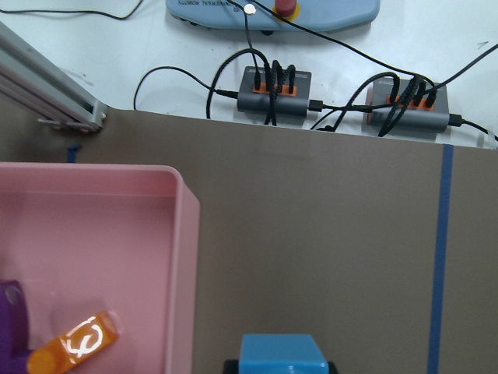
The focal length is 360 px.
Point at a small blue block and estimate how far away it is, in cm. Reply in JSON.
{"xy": [267, 354], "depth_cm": 14.5}
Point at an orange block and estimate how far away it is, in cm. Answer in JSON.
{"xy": [73, 347], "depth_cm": 34.1}
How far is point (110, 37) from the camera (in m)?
0.556
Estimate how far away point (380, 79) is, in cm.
48.2
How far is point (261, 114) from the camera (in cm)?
48.9
